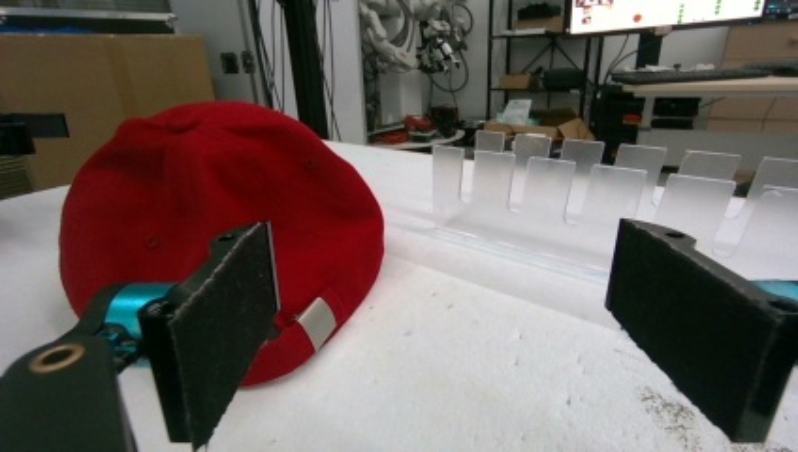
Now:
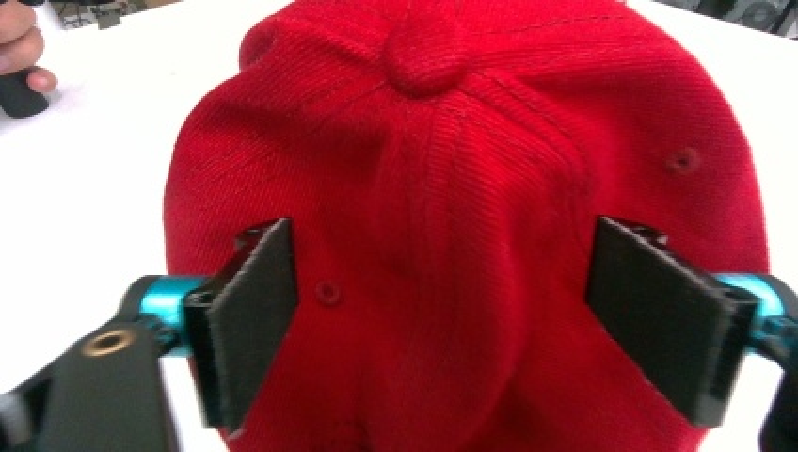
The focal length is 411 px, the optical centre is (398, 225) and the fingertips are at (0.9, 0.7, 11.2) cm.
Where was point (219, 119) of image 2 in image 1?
[99, 163]
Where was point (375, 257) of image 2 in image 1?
[168, 212]
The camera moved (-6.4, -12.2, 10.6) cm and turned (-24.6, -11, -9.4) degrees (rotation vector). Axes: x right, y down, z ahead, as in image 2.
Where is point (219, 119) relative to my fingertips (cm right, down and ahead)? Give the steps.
Same point in image 1: (99, 163)
Lens distortion: small
Corrected for the turn = (99, 163) rotated by (24.6, 11, 9.4) degrees = (192, -72)
Shift in y = -72 - 119 = -191 px
Pixels from centre = -72 - 225 = -297 px
Depth = (focal length × move down - pixels from centre × move ahead) / shift = (411 × (-12.2) - (-297) × 10.6) / (-191) = (-5014.2 - (-3148.2)) / (-191) = -1866 / (-191) = 9.8 cm
Right of the camera = (x - centre x) × depth / focal length = (219 - 398) × 9.8 / 411 = -4.3 cm
Down from the camera = (y - centre y) × depth / focal length = (119 - 225) × 9.8 / 411 = -2.5 cm
Offset = (right, down, depth) - fingertips = (-4.3, -2.5, 9.8) - (0.9, 0.7, 11.2) = (-5.2, -3.2, -1.4) cm
Between the fingers? no
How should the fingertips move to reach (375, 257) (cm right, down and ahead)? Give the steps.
Same point in image 1: (168, 212)
Lens distortion: small
Corrected for the turn = (168, 212) rotated by (24.6, 11, 9.4) degrees = (261, -4)
Shift in y = -4 - 257 = -261 px
Pixels from centre = -4 - 225 = -229 px
Depth = (focal length × move down - pixels from centre × move ahead) / shift = (411 × (-12.2) - (-229) × 10.6) / (-261) = (-5014.2 - (-2427.4)) / (-261) = -2586.8 / (-261) = 9.9 cm
Right of the camera = (x - centre x) × depth / focal length = (375 - 398) × 9.9 / 411 = -0.6 cm
Down from the camera = (y - centre y) × depth / focal length = (257 - 225) × 9.9 / 411 = 0.8 cm
Offset = (right, down, depth) - fingertips = (-0.6, 0.8, 9.9) - (0.9, 0.7, 11.2) = (-1.5, 0.1, -1.3) cm
Between the fingers? yes
